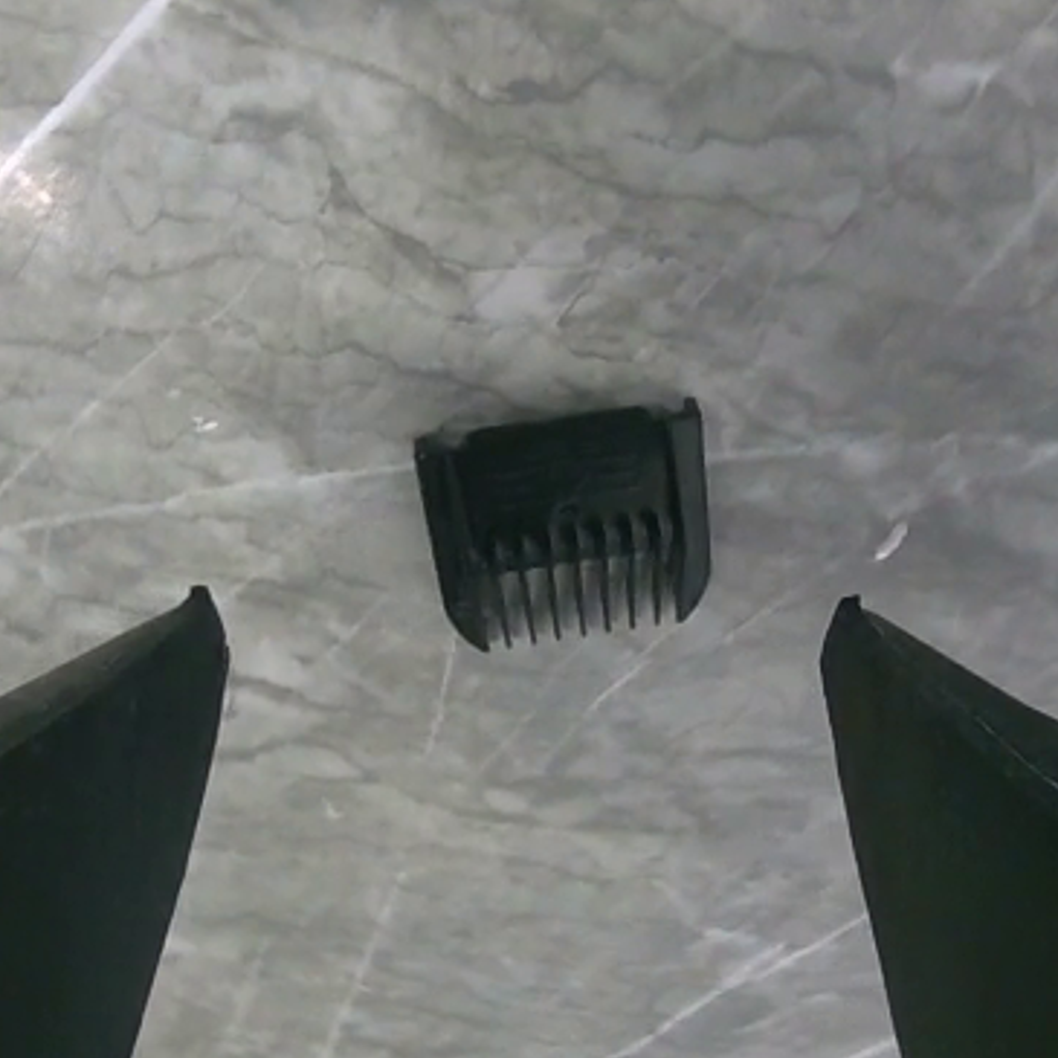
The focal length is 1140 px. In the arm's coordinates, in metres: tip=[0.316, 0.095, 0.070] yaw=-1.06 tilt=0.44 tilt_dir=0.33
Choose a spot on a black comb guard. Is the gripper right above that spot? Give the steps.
Black comb guard: at (566, 523)
Spot straight below the gripper: (506, 474)
Offset right in the picture ≈ 0.011 m
Offset up in the picture ≈ -0.009 m
Picture right, in the arm's axes = (cos(yaw), sin(yaw)) = (cos(-1.06), sin(-1.06)) = (0.489, -0.872)
Picture up, in the arm's axes = (-sin(yaw), cos(yaw)) = (0.872, 0.489)
Move = offset right × picture right + offset up × picture up = 0.011 × (0.489, -0.872) + (-0.009) × (0.872, 0.489) = (-0.002, -0.014) m
New position = tip + move = (0.316, 0.095) + (-0.002, -0.014) = (0.314, 0.081) m
Distance to move = √((-0.002)² + (-0.014)²) = 0.014 m
Lined up (within 0.02 m)? 0.014 < 0.02, so yes
